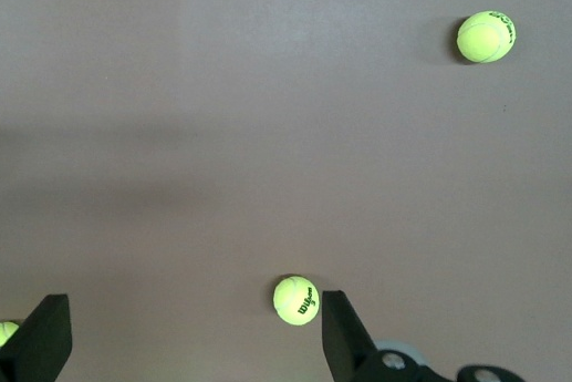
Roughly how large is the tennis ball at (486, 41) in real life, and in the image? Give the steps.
Actual size ≈ 6.5 cm
Opposite edges: (486, 11), (486, 62)
Size in the image = 62 - 11 = 51 px
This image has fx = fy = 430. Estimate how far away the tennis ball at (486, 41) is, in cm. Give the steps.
Depth = focal length · actual size / size in the image = 430 · 6.5 / 51 = 54.8 cm
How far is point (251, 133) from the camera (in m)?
0.633
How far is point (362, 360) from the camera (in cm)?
11.3
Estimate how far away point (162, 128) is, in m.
0.633
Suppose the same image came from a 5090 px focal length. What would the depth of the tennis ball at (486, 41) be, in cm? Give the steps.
Depth = focal length · actual size / size in the image = 5090 · 6.5 / 51 = 648.7 cm
